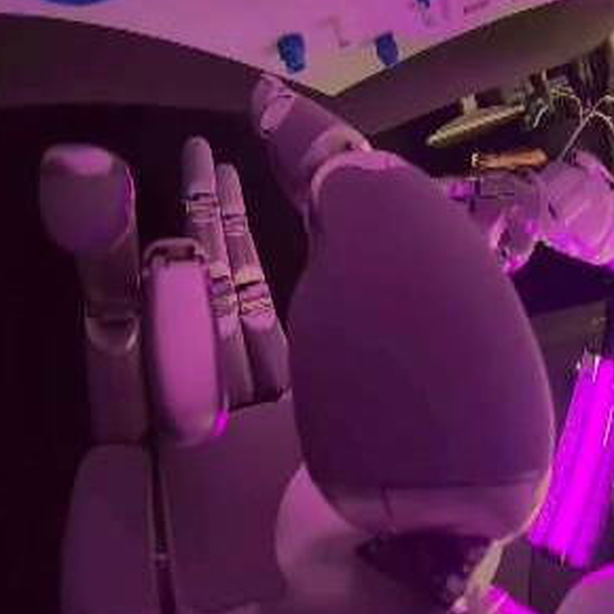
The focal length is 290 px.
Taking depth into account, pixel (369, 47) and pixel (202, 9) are 18 cm apart.
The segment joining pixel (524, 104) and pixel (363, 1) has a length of 160 cm.
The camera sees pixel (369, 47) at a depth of 23 cm.
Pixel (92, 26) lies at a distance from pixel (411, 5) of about 24 cm.
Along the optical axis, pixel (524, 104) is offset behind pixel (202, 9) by 97 cm.
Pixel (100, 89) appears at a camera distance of 16 cm.
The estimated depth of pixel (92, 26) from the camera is 10 cm.
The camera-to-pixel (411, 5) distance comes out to 17 cm.
